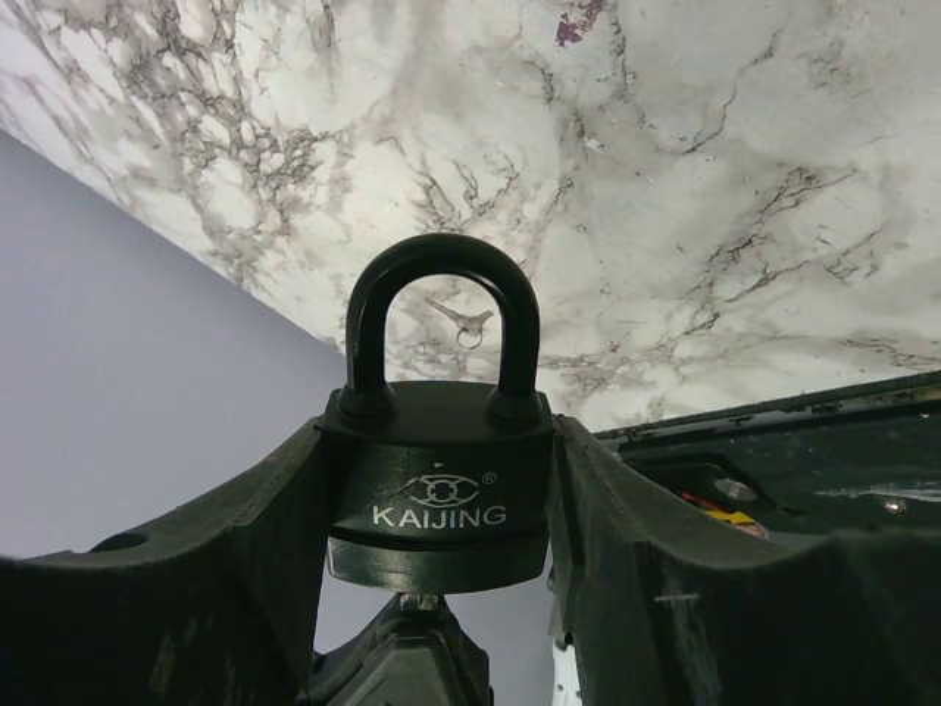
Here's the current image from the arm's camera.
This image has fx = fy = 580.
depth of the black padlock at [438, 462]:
13 cm
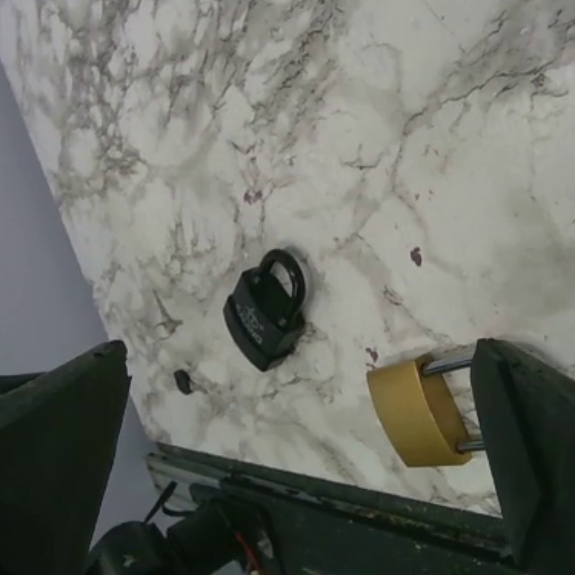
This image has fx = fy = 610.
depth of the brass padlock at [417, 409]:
30 cm
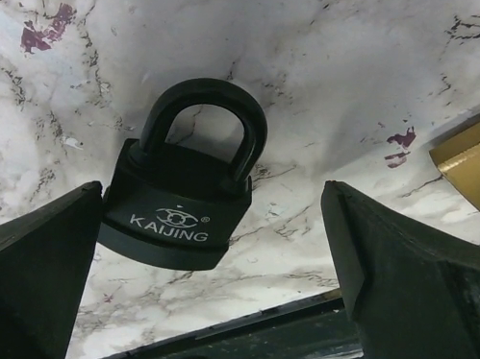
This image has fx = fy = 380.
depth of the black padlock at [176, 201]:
14 cm
